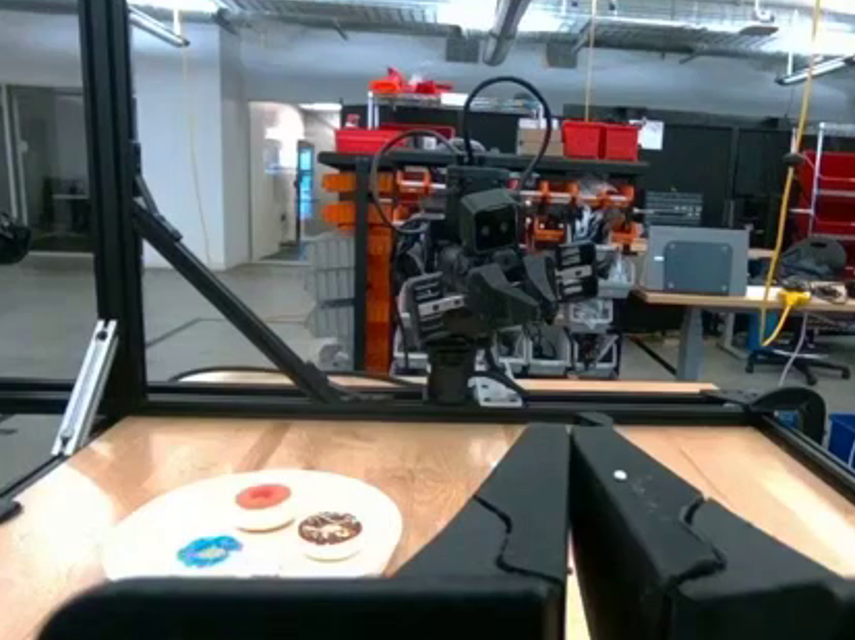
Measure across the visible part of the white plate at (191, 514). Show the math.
Real size ≈ 19.7 cm
Edges: (118, 525), (402, 523)
Apparent size = √((402 - 118)² + (525 - 523)²) = 284 px
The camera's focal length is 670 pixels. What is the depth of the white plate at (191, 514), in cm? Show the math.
Depth = focal length × real size / apparent size = 670 × 19.7 / 284 = 46.5 cm
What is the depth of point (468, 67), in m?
5.021
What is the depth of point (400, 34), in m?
4.961
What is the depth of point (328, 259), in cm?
268.2
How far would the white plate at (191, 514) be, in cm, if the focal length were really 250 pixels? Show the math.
Depth = focal length × real size / apparent size = 250 × 19.7 / 284 = 17.3 cm
